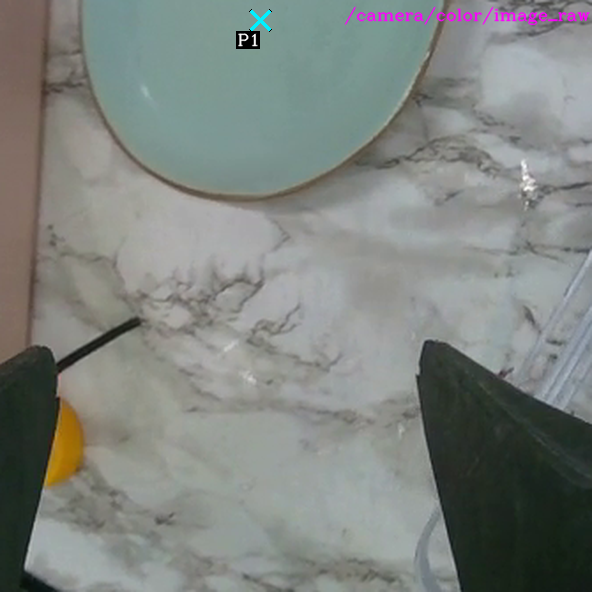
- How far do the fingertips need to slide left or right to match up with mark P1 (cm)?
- About 0.6 cm to the right.
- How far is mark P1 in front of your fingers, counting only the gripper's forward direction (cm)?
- Mark P1: 24.3 cm.
